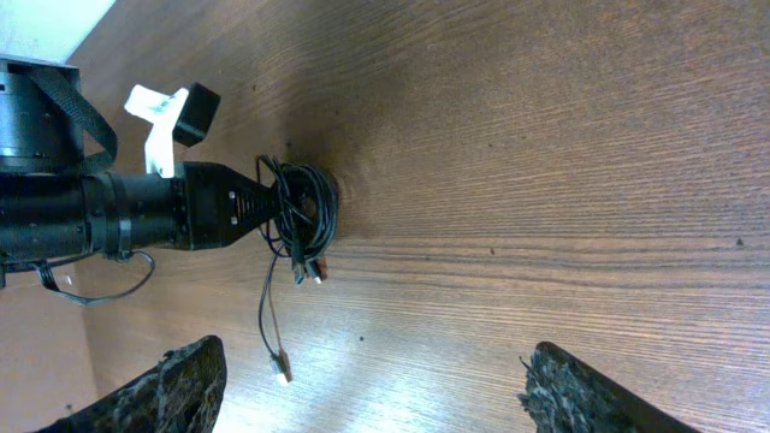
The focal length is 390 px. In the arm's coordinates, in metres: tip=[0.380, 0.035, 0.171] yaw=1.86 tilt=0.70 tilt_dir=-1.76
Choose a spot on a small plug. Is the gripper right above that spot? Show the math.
Small plug: at (277, 361)
Going straight down, the gripper lands at: (558, 244)
Error right in the picture ≈ -0.281 m
Error up in the picture ≈ -0.167 m
Picture right, in the arm's axes = (cos(yaw), sin(yaw)) = (cos(1.86), sin(1.86)) = (-0.285, 0.958)
Picture up, in the arm's axes = (-sin(yaw), cos(yaw)) = (-0.958, -0.285)
Move = error right × picture right + error up × picture up = -0.281 × (-0.285, 0.958) + (-0.167) × (-0.958, -0.285) = (0.240, -0.222) m
Target = tip + move = (0.380, 0.035) + (0.240, -0.222) = (0.620, -0.187) m
Distance to move = √(0.240² + (-0.222)²) = 0.327 m
Lined up (within 0.02 m)? 0.327 ≥ 0.02, so no
